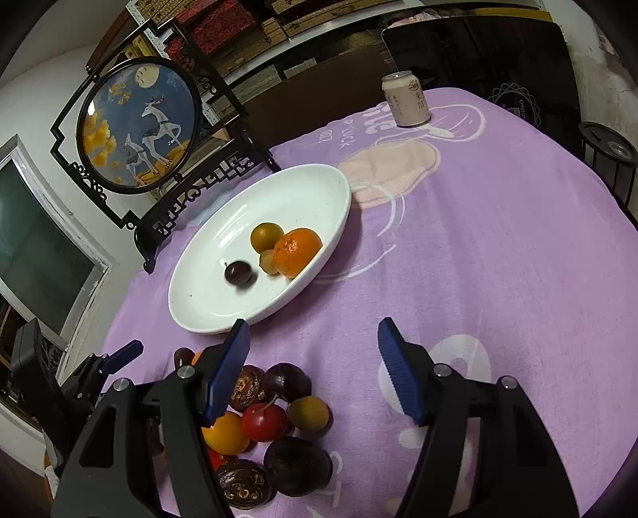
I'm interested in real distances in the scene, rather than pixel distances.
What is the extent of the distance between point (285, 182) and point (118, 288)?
1.310 metres

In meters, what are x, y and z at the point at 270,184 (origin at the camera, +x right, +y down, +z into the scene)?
(-0.068, -0.114, 0.354)

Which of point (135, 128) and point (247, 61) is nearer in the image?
point (135, 128)

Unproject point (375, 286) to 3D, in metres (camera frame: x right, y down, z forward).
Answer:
(0.046, 0.021, 0.186)

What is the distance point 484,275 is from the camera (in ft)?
0.463

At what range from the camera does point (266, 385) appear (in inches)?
5.84

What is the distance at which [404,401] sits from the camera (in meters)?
0.076

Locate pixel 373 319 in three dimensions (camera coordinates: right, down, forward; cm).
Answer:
(4.1, 4.2, 16.8)

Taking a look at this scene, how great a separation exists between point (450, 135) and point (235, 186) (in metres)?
0.448

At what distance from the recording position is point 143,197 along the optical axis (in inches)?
48.99

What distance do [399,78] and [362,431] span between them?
42.9 centimetres

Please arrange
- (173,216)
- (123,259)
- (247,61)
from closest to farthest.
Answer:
(173,216), (247,61), (123,259)

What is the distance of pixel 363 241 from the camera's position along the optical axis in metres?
0.223

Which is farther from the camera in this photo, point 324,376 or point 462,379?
point 324,376

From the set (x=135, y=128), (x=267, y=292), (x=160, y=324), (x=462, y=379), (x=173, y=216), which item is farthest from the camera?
(x=173, y=216)

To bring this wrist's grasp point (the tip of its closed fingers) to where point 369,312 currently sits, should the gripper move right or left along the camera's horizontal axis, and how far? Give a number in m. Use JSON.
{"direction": "right", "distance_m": 0.038}

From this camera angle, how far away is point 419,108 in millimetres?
309

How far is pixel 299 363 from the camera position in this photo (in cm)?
17.3

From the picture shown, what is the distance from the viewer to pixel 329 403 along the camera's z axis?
14.2cm

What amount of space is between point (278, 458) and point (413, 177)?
0.280 m

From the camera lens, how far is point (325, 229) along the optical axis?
25.1 cm

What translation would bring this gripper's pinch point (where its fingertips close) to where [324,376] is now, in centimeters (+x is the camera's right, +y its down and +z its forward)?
(0.5, 4.4, 2.8)

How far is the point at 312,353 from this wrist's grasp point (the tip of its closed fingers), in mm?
56

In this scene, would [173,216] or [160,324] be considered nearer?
[160,324]

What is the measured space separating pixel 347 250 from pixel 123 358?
26.3cm

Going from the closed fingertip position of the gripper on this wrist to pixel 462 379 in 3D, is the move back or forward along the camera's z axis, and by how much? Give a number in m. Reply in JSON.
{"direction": "back", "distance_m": 0.063}

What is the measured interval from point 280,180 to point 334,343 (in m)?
0.258
